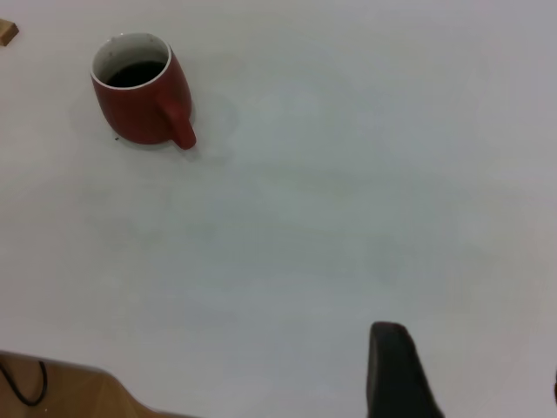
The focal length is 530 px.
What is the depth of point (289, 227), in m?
0.537
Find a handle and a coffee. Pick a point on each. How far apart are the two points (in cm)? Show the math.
Handle: pixel (177, 115), depth ~ 54.3 cm
Coffee: pixel (136, 74), depth ~ 57.4 cm
Offset in the image plane ~ 7.0 cm
Depth offset = 57.4 - 54.3 = 3.1 cm
Distance = sqrt(offset in the image plane**2 + depth offset**2) = sqrt(7.0**2 + 3.1**2) = 7.7 cm
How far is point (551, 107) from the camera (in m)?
0.607
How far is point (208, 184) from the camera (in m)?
0.566
